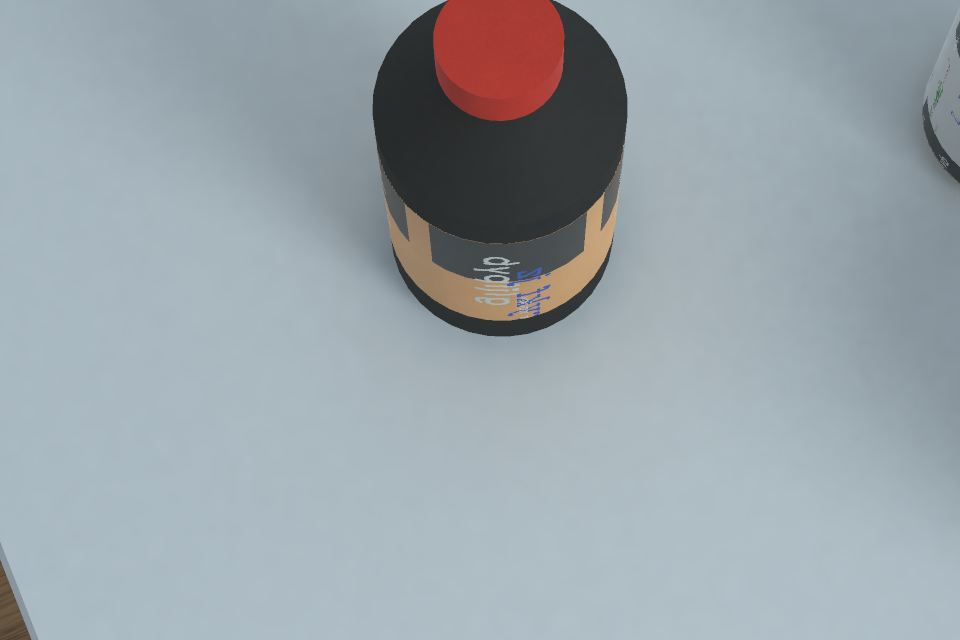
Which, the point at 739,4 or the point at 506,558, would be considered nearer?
the point at 506,558

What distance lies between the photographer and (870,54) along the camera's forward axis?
2.206 ft

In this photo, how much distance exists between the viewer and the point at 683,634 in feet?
2.043

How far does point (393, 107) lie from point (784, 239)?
143mm

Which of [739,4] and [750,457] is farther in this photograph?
[739,4]

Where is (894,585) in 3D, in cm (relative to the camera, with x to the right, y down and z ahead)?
(11.1, 7.1, 62.6)

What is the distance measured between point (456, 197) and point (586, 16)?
0.137 metres

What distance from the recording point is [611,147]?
1.855 ft

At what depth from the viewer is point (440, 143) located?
0.553m

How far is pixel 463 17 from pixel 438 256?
81 mm

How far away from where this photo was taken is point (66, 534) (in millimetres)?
633

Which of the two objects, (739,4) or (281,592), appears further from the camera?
(739,4)

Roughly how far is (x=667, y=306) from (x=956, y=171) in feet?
0.292

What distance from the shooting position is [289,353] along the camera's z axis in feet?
2.126

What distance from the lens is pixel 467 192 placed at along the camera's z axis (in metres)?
0.558

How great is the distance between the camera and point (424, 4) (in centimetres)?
67.9

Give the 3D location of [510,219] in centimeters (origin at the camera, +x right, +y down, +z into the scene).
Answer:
(0.7, -2.4, 56.1)
